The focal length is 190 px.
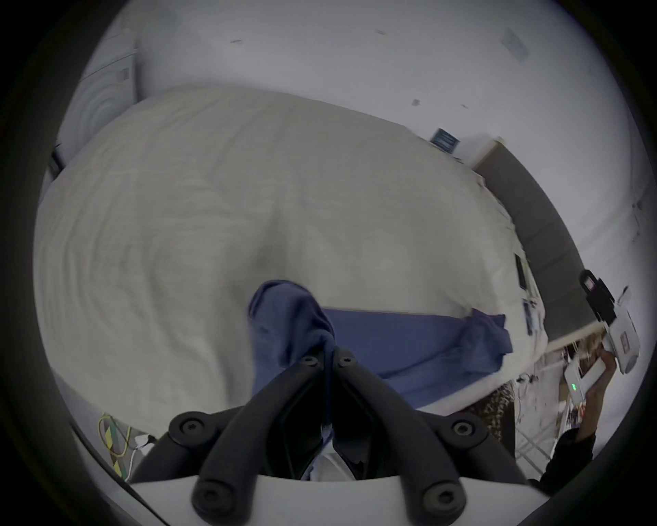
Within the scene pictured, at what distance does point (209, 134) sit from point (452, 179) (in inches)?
35.49

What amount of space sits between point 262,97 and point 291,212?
0.692 metres

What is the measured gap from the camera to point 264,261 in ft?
0.899

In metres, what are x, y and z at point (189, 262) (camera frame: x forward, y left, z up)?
(0.235, 0.203, 0.002)

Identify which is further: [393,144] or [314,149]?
[393,144]

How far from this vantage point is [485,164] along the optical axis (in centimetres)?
85.7

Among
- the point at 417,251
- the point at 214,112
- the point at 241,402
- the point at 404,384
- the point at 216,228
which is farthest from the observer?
the point at 214,112

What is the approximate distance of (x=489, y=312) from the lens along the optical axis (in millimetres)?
395

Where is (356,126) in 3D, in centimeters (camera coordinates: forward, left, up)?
(62.9, -10.5, 53.3)

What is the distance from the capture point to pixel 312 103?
666 millimetres

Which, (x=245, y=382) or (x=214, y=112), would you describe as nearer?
(x=245, y=382)

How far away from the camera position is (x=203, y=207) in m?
0.278

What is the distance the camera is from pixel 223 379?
186 mm

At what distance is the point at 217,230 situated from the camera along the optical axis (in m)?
0.270

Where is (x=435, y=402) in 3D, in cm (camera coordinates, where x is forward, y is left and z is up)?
(25.3, -18.9, -24.8)

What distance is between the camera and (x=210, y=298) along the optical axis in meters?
0.225

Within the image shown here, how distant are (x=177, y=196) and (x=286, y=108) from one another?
55.9 centimetres

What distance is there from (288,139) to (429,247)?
17.53 inches

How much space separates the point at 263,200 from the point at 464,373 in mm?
507

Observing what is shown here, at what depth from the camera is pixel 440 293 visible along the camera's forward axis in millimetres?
358

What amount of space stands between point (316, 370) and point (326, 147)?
0.531 meters

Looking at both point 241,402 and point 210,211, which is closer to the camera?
point 241,402

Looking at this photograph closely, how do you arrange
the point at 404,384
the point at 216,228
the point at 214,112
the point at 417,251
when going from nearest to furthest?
the point at 404,384 < the point at 216,228 < the point at 417,251 < the point at 214,112
